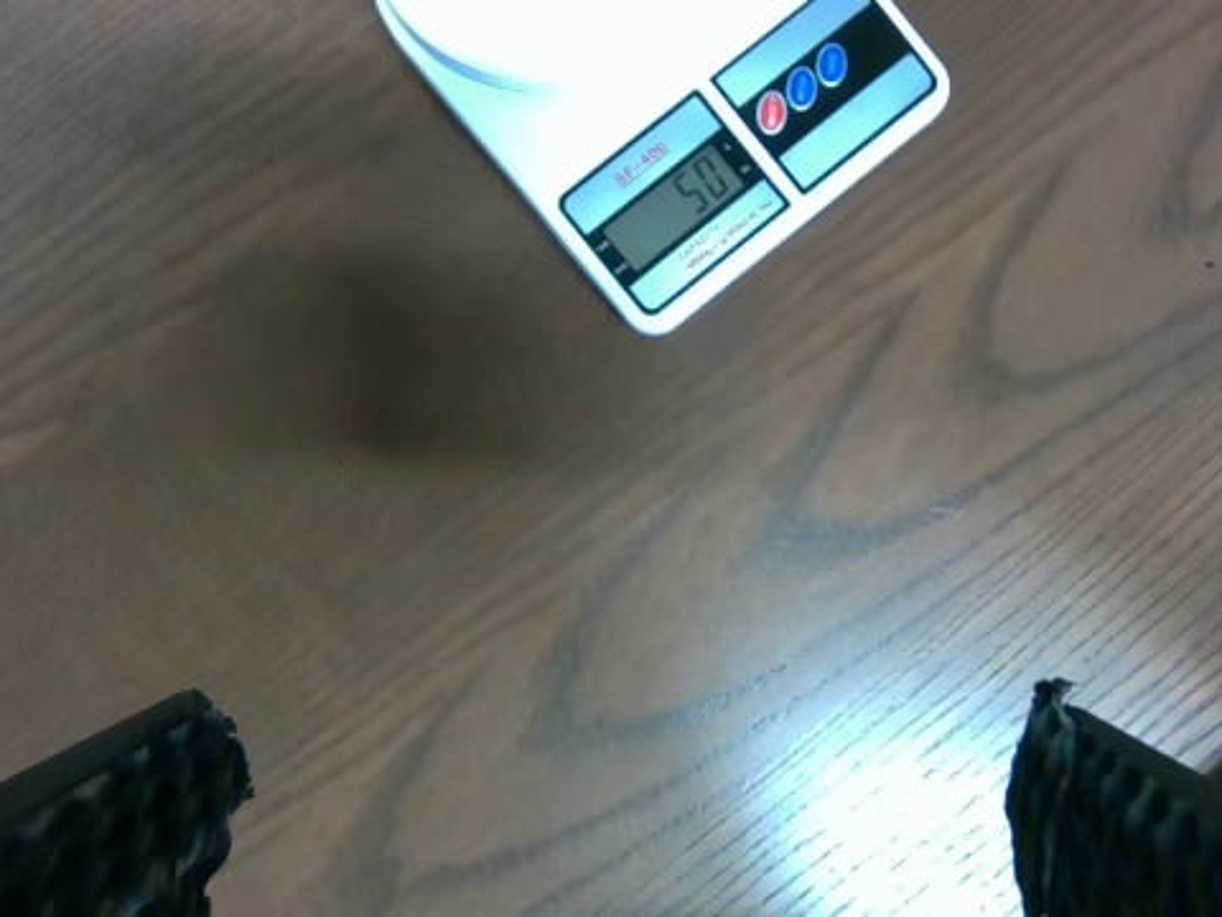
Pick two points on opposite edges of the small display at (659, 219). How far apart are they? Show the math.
True span ≈ 5.2 cm
Endpoints: (620, 251), (729, 163)
Span in pixels = sqrt((729 - 620)^2 + (251 - 163)^2) = 140 px
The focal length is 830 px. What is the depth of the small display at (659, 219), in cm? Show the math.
Depth = focal length * true span / span in pixels = 830 * 5.2 / 140 = 30.8 cm
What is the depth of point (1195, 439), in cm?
30.4
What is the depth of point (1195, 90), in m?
0.317
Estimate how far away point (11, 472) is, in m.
0.326
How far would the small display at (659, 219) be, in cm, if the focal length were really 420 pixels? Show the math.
Depth = focal length * true span / span in pixels = 420 * 5.2 / 140 = 15.6 cm
